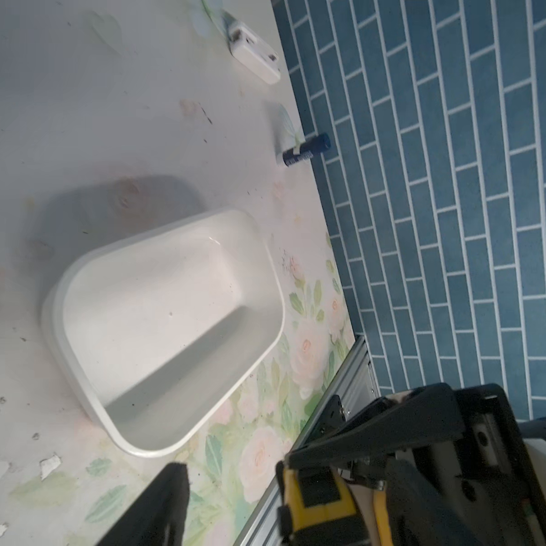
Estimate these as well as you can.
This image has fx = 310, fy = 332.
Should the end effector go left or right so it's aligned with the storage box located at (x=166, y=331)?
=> left
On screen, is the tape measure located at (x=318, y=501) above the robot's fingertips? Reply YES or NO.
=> NO
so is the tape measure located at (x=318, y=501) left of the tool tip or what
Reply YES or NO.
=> NO
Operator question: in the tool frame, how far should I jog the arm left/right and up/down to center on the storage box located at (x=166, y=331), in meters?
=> 0.128 m to the left / 0.095 m down
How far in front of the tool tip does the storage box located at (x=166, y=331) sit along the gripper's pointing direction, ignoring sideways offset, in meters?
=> approximately 0.213 m
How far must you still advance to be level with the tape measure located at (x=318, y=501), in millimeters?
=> approximately 19 mm
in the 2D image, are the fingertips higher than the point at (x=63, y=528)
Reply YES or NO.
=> YES
